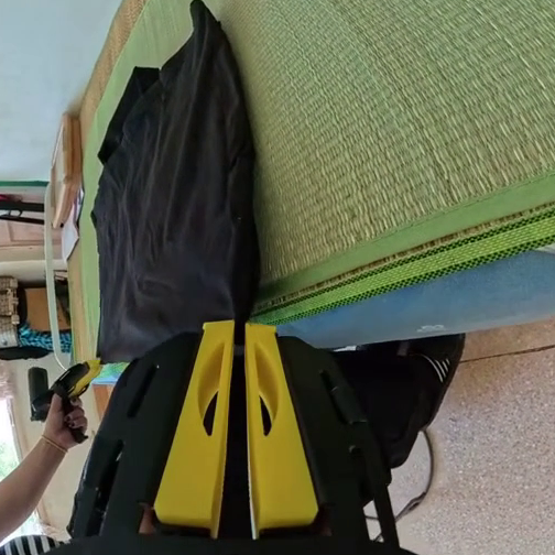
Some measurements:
**distance pixel [45, 505] and pixel [455, 479]
Use mm.**
3289 millimetres

**distance pixel [79, 104] and pixel [245, 74]
Use mm.**
1042 millimetres

**distance pixel [47, 156] and pixel [271, 265]
Use mm.**
1394 millimetres

